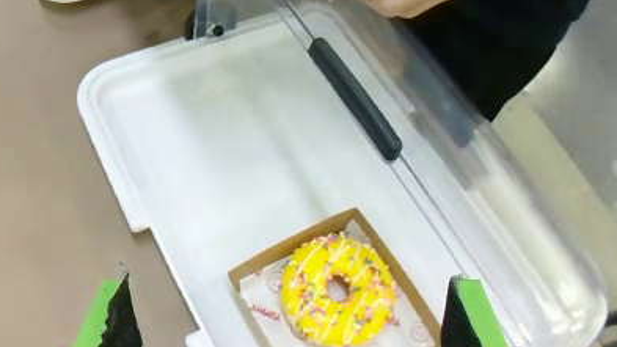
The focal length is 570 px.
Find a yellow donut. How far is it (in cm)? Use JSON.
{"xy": [328, 322], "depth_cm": 42.6}
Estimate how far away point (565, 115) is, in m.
1.881
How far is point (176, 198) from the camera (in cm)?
49.5
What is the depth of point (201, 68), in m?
0.575
